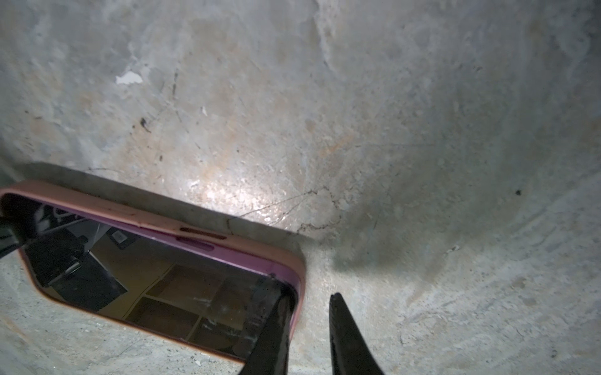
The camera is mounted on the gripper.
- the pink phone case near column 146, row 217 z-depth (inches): 3.9
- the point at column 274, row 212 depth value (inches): 3.9
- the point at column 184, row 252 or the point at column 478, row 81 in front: point at column 478, row 81
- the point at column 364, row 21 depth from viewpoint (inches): 2.8
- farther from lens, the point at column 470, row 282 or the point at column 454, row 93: point at column 470, row 282
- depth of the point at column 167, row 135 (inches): 3.6
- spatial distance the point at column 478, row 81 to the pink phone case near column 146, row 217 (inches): 5.7
